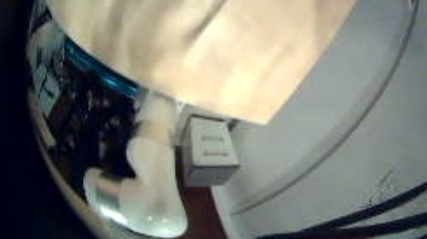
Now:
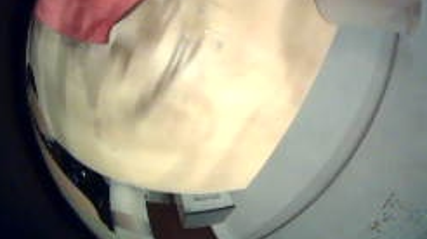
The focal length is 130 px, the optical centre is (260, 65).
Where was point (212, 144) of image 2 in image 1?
[258, 59]
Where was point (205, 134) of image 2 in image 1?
[256, 47]
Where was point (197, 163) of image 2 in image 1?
[241, 75]
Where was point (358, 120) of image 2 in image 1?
[367, 94]
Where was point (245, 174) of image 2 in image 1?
[270, 105]
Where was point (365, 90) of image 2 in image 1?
[376, 69]
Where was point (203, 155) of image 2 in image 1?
[249, 67]
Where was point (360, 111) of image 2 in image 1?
[369, 86]
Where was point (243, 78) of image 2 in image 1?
[289, 12]
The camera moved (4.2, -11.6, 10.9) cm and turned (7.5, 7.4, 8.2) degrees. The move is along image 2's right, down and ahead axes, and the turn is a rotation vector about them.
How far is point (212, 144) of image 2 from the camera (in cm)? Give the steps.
In image 1: (258, 59)
Lens distortion: too large to triangulate
Depth ~ 21.0 cm
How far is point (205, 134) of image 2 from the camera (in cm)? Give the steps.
In image 1: (256, 47)
Lens distortion: too large to triangulate
Depth ~ 19.8 cm
